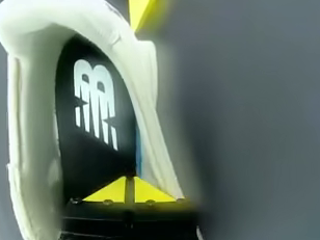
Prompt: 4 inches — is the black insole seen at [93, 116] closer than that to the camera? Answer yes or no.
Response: No.

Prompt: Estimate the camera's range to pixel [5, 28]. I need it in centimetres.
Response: 6

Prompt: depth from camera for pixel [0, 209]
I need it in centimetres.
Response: 21

